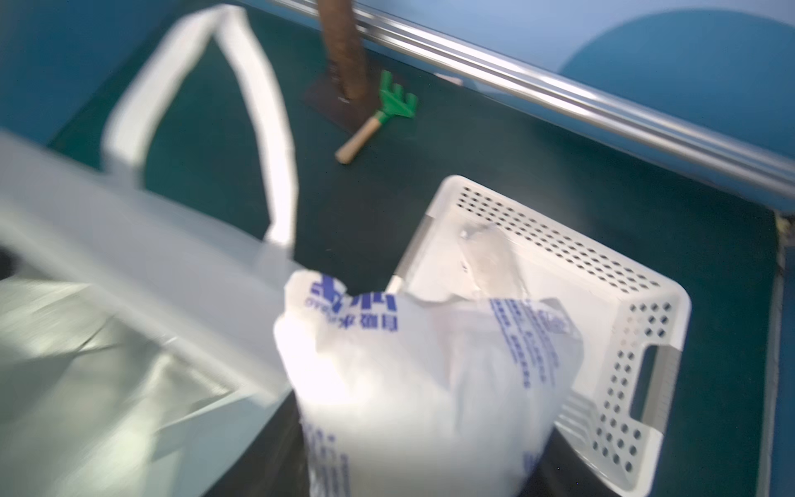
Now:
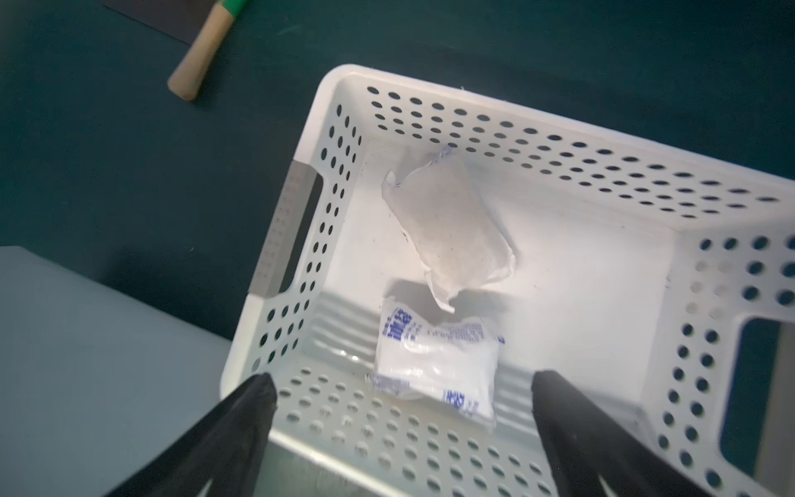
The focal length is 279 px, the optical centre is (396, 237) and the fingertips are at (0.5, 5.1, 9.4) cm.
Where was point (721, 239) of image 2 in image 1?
[639, 305]
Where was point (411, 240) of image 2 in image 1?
[470, 270]
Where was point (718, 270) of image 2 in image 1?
[636, 321]
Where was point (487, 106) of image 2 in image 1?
[523, 209]
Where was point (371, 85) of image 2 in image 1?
[466, 186]
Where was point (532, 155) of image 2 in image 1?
[542, 238]
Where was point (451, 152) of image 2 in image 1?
[496, 227]
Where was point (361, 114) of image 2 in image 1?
[453, 197]
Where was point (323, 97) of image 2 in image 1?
[443, 187]
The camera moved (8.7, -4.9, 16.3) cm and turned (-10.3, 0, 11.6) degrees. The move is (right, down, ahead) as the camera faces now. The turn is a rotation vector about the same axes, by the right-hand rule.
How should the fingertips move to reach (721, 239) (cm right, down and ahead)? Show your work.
In image 1: (639, 305)
Lens distortion: small
Corrected for the turn = (639, 305) rotated by (10.3, 0, -11.6) degrees = (640, 205)
Disparity in x = 640 − 721 = -81 px
Pixels from centre = 640 − 396 = 244 px
Depth = (focal length × move right − pixels from centre × move ahead) / disparity = (279 × 8.7 − 244 × 16.3) / (-81) = (2427.3 − 3977.2) / (-81) = -1549.9 / (-81) = 19.1 cm
Right of the camera ≈ 22.4 cm
Down from the camera ≈ 0.1 cm
From the fingertips = (right, down, depth) − fingertips = (22.4, 0.1, 19.1) − (0.5, 5.1, 9.4) = (21.9, -5.0, 9.7) cm
Between the fingers? no
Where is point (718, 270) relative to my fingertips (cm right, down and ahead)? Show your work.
In image 1: (636, 321)
Lens distortion: small
Corrected for the turn = (636, 321) rotated by (10.3, 0, -11.6) degrees = (638, 221)
Disparity in x = 638 − 718 = -80 px
Pixels from centre = 638 − 396 = 242 px
Depth = (focal length × move right − pixels from centre × move ahead) / disparity = (279 × 8.7 − 242 × 16.3) / (-80) = (2427.3 − 3944.6) / (-80) = -1517.3 / (-80) = 19.0 cm
Right of the camera ≈ 22.0 cm
Down from the camera ≈ 2.1 cm
From the fingertips = (right, down, depth) − fingertips = (22.0, 2.1, 19.0) − (0.5, 5.1, 9.4) = (21.5, -3.0, 9.6) cm
Between the fingers? no
